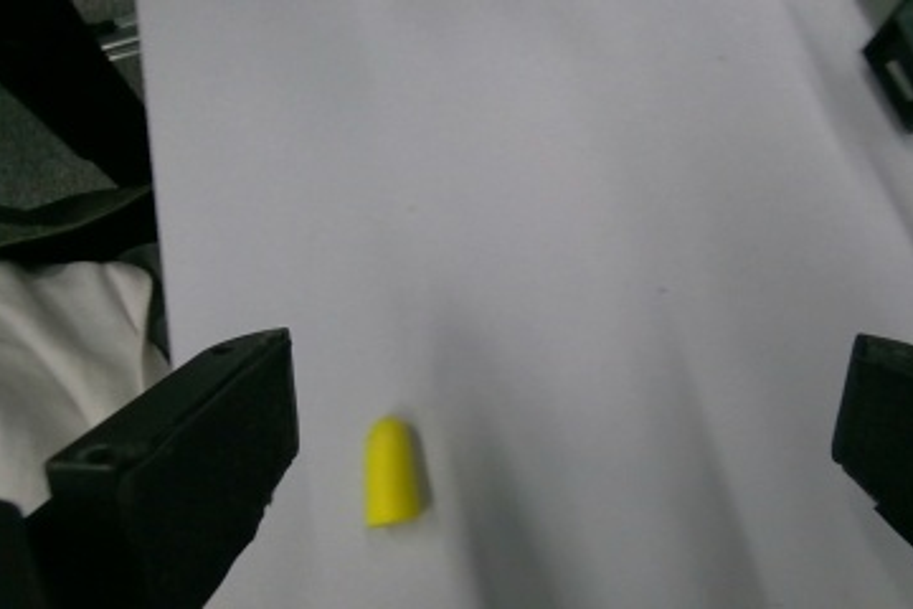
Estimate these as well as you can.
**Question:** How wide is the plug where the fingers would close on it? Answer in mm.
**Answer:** 12 mm

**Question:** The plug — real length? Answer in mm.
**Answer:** 24 mm

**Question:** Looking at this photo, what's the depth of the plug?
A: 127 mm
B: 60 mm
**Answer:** A

